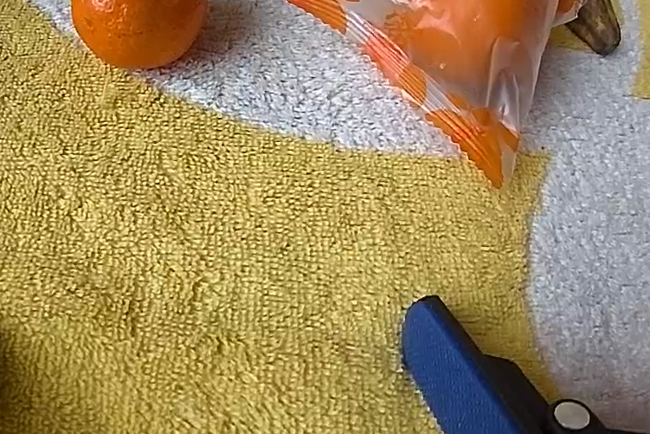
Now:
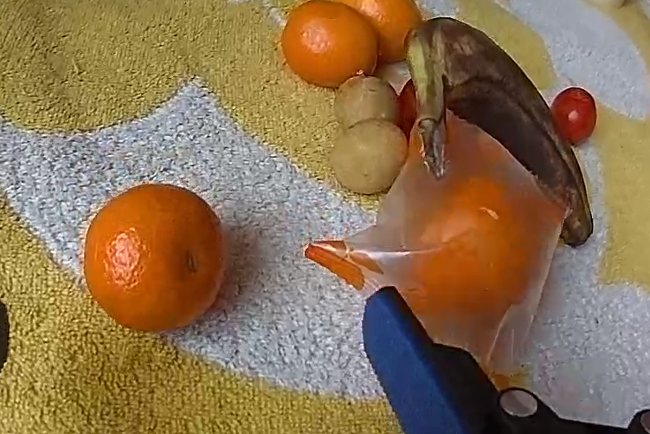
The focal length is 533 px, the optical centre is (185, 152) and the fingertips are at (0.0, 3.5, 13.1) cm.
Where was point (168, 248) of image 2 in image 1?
out of view
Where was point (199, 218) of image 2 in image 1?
out of view
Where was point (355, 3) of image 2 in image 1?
out of view
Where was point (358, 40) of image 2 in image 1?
out of view
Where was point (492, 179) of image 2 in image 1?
out of view
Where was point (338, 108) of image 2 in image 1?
out of view
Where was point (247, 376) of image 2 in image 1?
[229, 116]
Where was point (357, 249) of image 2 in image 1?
out of view
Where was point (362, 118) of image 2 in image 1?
out of view
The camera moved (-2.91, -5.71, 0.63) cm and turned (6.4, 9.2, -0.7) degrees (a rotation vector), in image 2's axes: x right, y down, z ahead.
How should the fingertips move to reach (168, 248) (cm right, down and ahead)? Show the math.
Same point in image 1: out of view, so can't triangulate
Depth ≈ 12.9 cm
Right of the camera = (x - centre x) · depth / focal length = (168 - 185) · 12.9 / 533 = -0.4 cm
Down from the camera = (y - centre y) · depth / focal length = (248 - 152) · 12.9 / 533 = 2.3 cm
Offset = (right, down, depth) - fingertips = (-0.4, 2.3, 12.9) - (0.0, 3.5, 13.1) = (-0.4, -1.2, -0.2) cm
If I closed now, would that point be between the fingertips? maybe
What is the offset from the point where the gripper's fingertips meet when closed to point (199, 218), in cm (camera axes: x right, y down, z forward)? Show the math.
Same point in image 1: out of view, so can't triangulate
Depth ≈ 13.6 cm
Right of the camera = (x - centre x) · depth / focal length = (199 - 185) · 13.6 / 533 = 0.4 cm
Down from the camera = (y - centre y) · depth / focal length = (218 - 152) · 13.6 / 533 = 1.7 cm
Offset = (right, down, depth) - fingertips = (0.4, 1.7, 13.6) - (0.0, 3.5, 13.1) = (0.4, -1.8, 0.5) cm
If I closed now, would that point be between the fingertips? maybe
